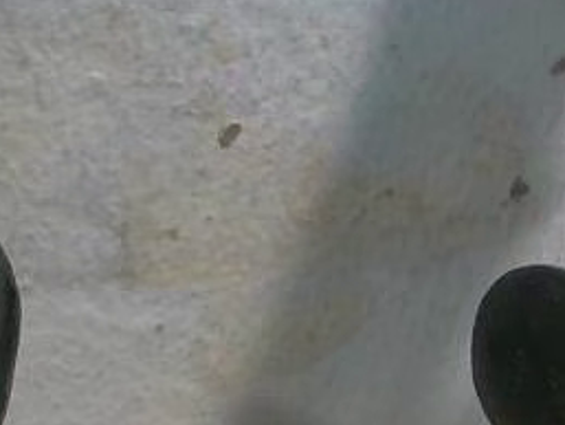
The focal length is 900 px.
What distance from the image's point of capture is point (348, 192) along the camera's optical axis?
0.553ft

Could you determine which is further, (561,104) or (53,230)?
(561,104)

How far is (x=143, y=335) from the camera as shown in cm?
16.5

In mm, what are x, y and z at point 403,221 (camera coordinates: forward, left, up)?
(179, -23, -2)

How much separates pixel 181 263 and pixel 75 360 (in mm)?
27

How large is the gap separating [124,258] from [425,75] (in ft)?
0.202

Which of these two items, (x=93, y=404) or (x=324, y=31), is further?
(x=93, y=404)

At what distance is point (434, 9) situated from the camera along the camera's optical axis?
0.155 meters

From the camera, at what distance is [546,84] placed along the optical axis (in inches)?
6.90

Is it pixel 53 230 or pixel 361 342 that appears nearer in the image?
pixel 53 230

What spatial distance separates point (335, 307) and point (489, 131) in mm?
46

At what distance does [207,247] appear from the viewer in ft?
0.528

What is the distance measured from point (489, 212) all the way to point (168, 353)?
0.234 feet

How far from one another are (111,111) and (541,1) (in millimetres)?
79

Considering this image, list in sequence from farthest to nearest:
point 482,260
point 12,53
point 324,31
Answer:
point 482,260
point 324,31
point 12,53

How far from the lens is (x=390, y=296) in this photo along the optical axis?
0.188 metres

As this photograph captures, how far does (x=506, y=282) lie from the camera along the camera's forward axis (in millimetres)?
104

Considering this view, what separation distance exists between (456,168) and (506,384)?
82mm

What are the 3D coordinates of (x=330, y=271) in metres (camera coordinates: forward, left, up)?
(0.178, -0.009, -0.012)

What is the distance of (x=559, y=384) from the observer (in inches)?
3.49

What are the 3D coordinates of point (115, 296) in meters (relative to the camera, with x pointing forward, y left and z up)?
(0.157, 0.030, -0.015)

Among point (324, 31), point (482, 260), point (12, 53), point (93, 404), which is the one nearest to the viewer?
point (12, 53)

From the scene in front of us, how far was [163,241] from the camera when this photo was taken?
156 mm
